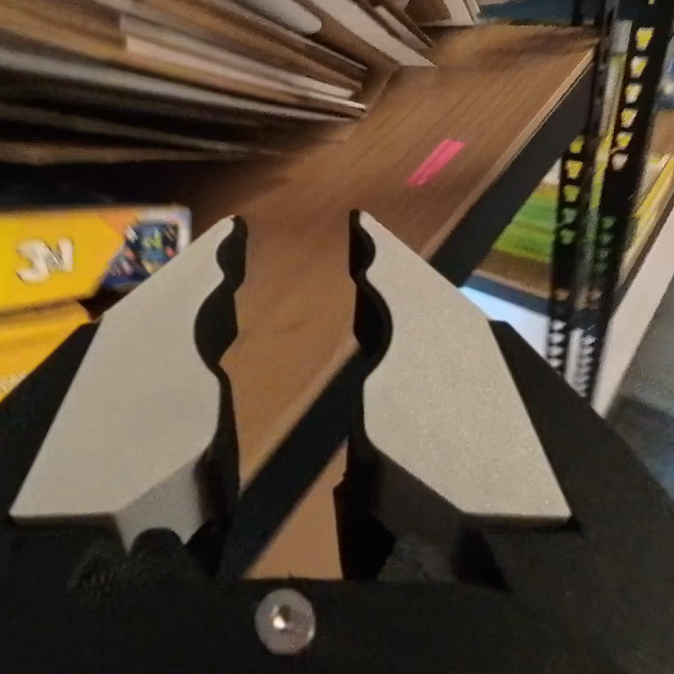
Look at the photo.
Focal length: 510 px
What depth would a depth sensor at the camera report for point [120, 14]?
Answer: 0.196 m.
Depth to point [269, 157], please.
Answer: 0.382 m.
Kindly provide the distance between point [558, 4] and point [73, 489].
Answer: 0.649 m.
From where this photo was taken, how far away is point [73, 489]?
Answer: 0.068 m.
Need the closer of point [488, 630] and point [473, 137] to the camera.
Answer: Point [488, 630].
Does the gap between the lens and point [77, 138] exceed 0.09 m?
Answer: Yes.
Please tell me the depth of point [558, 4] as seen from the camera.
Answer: 0.520 m.
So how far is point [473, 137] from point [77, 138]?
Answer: 0.248 m.
